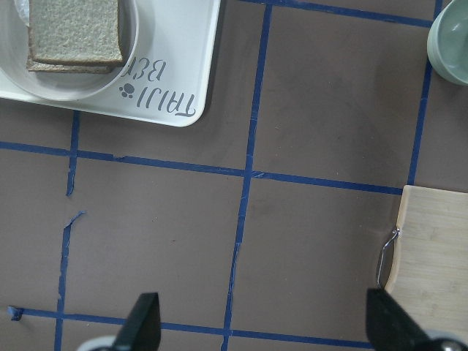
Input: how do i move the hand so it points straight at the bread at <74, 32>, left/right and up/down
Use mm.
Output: left: 211mm, up: 210mm
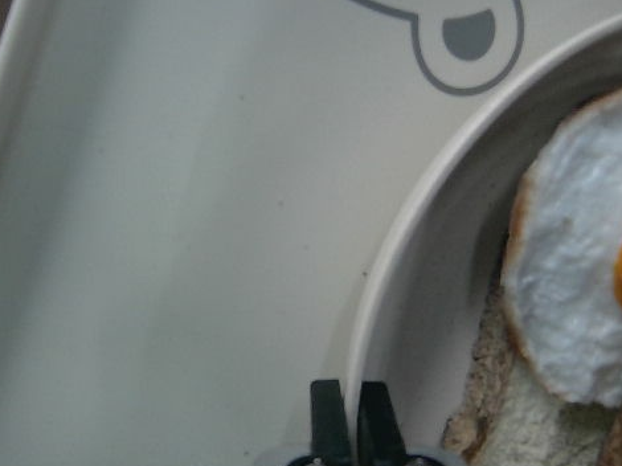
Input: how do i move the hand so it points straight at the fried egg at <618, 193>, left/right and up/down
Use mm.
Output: right: 68mm, up: 60mm
